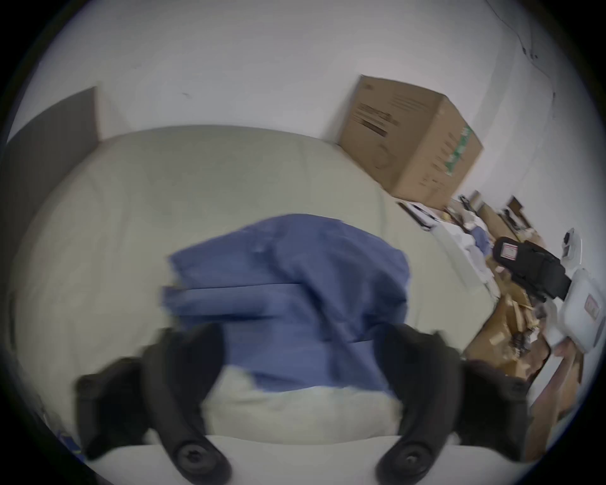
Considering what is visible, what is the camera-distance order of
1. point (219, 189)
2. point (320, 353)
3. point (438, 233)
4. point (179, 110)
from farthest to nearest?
point (179, 110) > point (438, 233) > point (219, 189) > point (320, 353)

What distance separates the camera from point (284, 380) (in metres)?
0.174

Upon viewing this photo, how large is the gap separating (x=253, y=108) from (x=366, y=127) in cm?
61.4

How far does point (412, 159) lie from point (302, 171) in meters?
0.448

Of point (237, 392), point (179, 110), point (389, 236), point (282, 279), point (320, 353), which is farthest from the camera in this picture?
point (179, 110)

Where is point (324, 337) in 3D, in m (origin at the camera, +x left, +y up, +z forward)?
(-0.028, -0.126, 0.216)

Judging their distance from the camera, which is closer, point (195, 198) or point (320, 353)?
point (320, 353)

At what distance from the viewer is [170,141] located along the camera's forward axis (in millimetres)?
518

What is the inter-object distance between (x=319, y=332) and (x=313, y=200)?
338 millimetres

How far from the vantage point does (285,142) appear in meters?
0.750

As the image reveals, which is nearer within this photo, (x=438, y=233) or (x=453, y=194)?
(x=438, y=233)

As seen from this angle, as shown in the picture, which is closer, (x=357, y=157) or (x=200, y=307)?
(x=200, y=307)

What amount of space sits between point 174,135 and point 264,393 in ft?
3.053

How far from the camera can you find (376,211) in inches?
20.91

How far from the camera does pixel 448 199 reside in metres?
0.812

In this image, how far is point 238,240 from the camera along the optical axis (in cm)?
29.5

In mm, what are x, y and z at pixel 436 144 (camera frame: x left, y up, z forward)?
(-537, 397, 521)

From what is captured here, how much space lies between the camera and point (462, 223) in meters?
0.764

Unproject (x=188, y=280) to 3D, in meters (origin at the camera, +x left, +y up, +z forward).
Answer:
(0.163, -0.053, 0.219)

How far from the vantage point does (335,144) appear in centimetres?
101.2

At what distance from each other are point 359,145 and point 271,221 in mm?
798

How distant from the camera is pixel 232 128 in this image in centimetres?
73.4

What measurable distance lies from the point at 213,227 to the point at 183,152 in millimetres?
399
